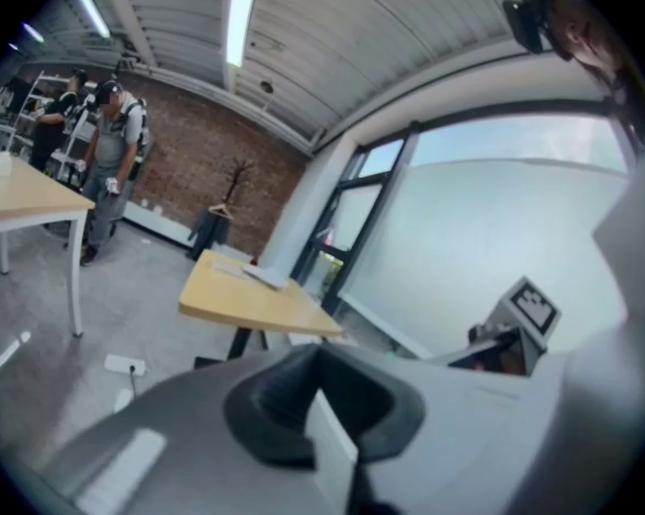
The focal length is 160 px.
* **pixel [451, 272] observed depth (centimetres):** 77
* **pixel [331, 150] depth from viewpoint (centimetres):** 211
* **viewer distance to pixel [375, 236] (centimetres):** 132
* **pixel [324, 273] ↔ pixel [274, 295] distance (centimetres):** 129
